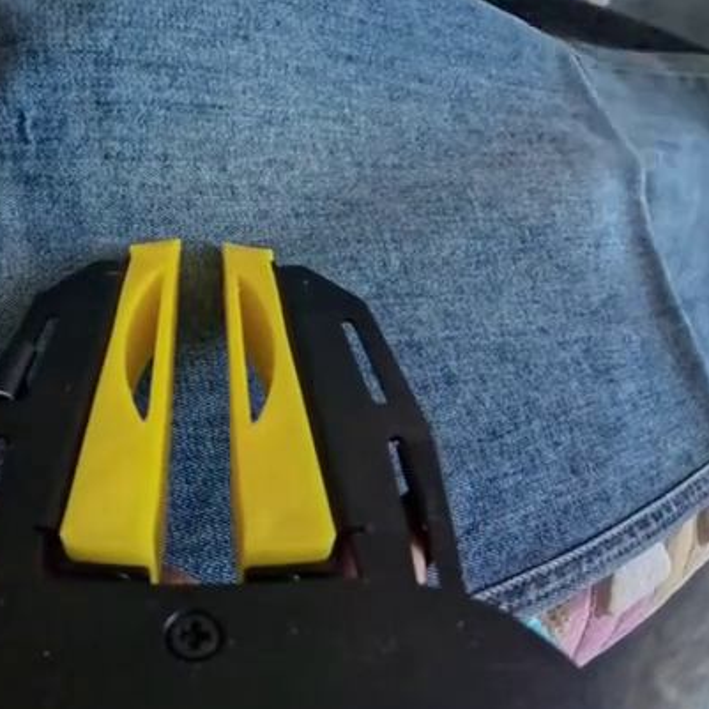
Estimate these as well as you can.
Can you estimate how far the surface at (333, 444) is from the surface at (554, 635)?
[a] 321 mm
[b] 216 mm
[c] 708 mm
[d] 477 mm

b

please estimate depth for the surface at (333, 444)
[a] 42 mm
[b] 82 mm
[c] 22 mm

b

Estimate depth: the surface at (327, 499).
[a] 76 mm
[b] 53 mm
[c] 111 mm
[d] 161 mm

a

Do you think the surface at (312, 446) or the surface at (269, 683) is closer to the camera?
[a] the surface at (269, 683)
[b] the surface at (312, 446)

a

